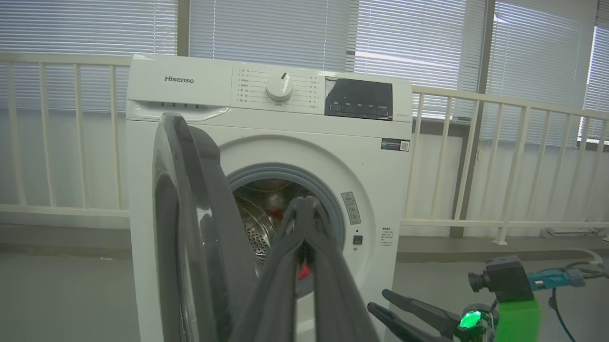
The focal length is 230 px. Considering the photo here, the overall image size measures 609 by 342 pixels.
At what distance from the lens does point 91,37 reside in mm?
1116

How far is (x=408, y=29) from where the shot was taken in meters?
1.363

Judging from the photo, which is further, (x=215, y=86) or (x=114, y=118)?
(x=114, y=118)

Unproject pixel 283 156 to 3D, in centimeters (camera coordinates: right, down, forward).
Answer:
(-4.6, -5.8, 49.5)

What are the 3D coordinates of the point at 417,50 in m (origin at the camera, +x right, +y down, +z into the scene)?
(0.687, -0.824, 1.395)

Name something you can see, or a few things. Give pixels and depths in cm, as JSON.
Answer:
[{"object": "washing machine", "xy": [286, 152], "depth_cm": 49.4}, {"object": "white railing", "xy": [499, 166], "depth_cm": 148.7}]

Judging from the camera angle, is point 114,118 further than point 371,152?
Yes

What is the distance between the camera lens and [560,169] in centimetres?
147.4

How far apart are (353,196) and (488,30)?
5.579ft

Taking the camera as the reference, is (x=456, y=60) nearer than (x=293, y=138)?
No

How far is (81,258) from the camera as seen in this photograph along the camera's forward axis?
3.917 feet

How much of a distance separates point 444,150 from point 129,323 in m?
1.847

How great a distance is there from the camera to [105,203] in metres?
1.244

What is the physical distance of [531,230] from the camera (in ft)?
5.165

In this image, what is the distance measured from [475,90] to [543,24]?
2.129ft

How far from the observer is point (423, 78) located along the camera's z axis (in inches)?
56.43

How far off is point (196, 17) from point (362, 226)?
136.5 cm

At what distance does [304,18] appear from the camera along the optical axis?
4.124 feet
